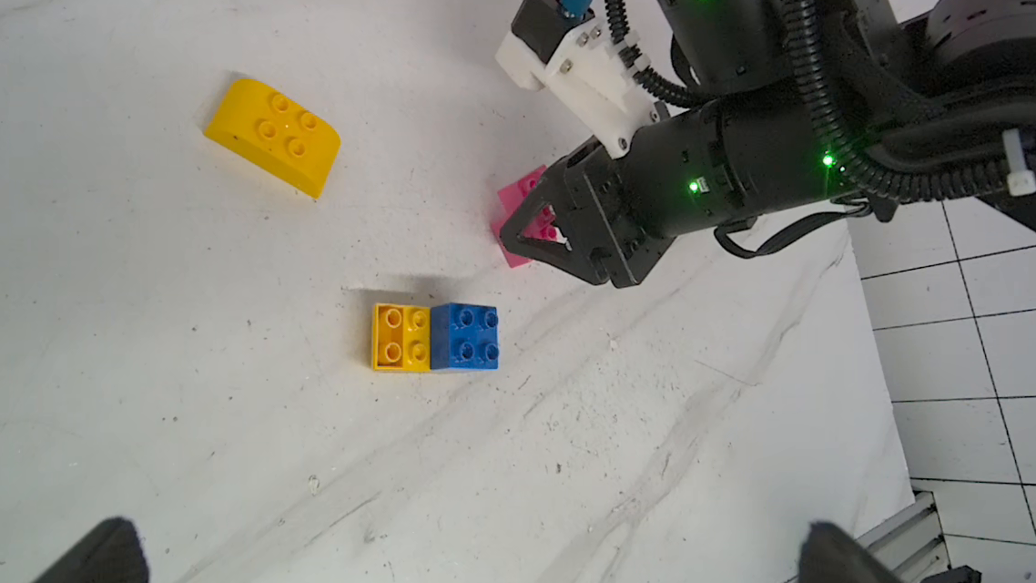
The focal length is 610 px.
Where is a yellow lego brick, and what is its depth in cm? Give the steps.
Pixel: (260, 127)
Edge pixels: (260, 166), (296, 103)
Size in pixels = sqrt((296 - 260)**2 + (166 - 103)**2) = 73 px
Physical size ~ 3.5 cm
Distance = focal length * physical size / size in pixels = 610 * 3.5 / 73 = 29.2 cm
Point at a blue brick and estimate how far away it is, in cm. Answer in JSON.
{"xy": [467, 324], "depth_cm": 32.2}
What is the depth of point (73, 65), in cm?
27.4
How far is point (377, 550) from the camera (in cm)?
30.5
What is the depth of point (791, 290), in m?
0.631
